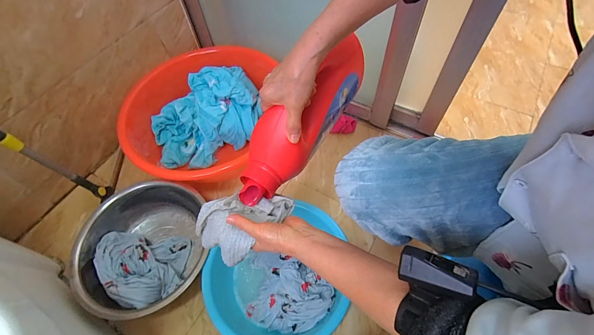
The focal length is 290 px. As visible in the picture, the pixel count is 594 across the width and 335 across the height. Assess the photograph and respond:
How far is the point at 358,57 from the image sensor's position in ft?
1.620

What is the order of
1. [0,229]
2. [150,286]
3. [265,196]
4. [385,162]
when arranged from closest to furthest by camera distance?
[385,162] → [265,196] → [150,286] → [0,229]

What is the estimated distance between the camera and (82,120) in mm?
888

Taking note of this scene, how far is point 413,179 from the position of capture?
33.6 cm

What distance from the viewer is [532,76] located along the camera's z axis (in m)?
1.096

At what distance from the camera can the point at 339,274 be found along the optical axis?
351mm

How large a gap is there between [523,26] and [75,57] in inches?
67.73

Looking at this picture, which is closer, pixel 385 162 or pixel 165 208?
pixel 385 162

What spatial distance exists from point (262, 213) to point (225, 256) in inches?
3.55

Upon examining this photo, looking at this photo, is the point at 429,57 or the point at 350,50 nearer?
the point at 350,50

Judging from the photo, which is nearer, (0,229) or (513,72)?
(0,229)

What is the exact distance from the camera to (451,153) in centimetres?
35.9

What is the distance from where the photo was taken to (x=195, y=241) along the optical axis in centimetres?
82.0

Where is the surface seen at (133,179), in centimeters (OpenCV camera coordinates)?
(-55.3, 3.9, 97.6)

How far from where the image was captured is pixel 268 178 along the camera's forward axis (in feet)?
1.456

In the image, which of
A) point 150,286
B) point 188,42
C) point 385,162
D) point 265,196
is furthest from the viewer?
point 188,42

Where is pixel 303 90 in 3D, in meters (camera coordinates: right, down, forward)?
(0.009, -0.099, 0.370)

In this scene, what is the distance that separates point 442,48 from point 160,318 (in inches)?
38.38

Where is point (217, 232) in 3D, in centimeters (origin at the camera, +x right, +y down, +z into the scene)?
(-12.3, 10.1, 44.7)

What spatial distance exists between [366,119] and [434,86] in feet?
0.783

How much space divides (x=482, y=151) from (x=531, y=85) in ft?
3.264

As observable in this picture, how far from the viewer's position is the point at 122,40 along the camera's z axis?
34.93 inches

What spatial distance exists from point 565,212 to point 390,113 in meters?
0.757
